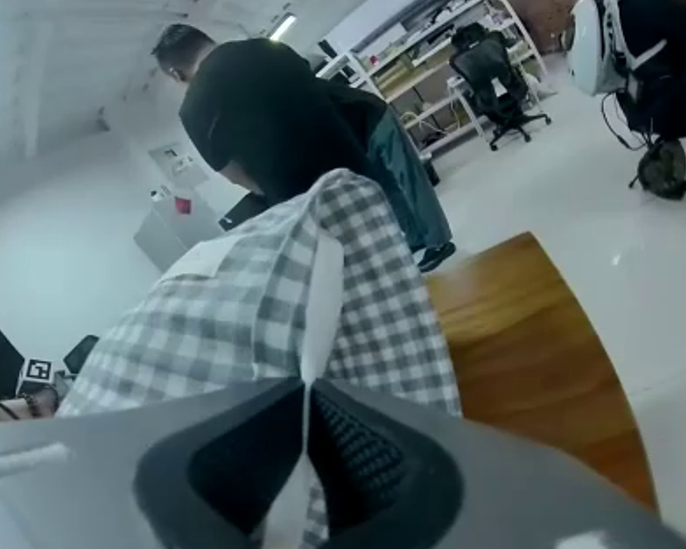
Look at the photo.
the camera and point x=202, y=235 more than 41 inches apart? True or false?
True.
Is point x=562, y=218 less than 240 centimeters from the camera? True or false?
True.
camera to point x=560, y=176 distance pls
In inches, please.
54.8 inches.
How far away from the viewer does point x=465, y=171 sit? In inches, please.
92.3 inches.
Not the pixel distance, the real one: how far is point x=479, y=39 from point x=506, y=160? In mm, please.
1069 millimeters.
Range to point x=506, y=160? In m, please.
1.983 meters.
